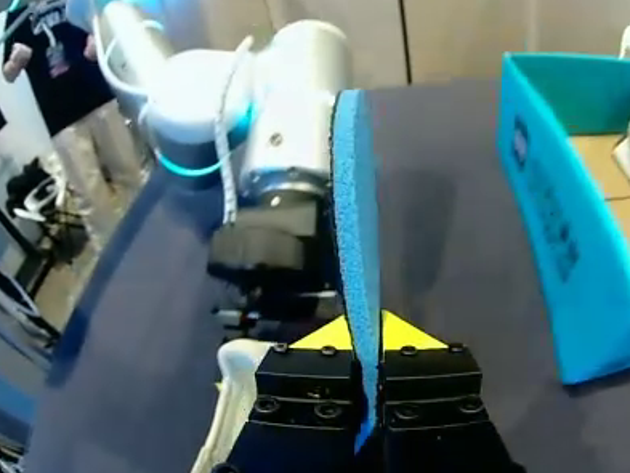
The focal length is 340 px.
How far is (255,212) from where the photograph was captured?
0.247 m

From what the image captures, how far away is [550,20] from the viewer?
3.276 ft

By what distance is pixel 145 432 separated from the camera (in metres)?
0.291

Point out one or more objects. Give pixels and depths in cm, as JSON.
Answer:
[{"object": "insole", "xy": [351, 198], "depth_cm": 9.6}, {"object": "shoe", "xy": [231, 414], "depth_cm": 21.2}]

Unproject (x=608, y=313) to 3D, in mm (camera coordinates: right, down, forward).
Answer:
(185, 60, 155)

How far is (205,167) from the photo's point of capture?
13.76 inches

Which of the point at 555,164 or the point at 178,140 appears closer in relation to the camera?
the point at 555,164

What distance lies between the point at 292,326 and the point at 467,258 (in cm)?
19.9

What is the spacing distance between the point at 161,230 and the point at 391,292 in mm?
373

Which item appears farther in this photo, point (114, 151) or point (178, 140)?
point (114, 151)

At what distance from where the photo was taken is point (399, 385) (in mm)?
80

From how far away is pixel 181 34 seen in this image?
1583mm

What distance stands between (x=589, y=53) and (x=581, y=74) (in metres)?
1.270

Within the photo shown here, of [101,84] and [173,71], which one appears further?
[101,84]

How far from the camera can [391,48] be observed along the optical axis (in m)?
1.256

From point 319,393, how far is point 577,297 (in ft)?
0.760

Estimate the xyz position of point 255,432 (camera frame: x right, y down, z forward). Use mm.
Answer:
(-16, 48, 72)

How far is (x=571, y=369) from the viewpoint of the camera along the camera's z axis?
206mm
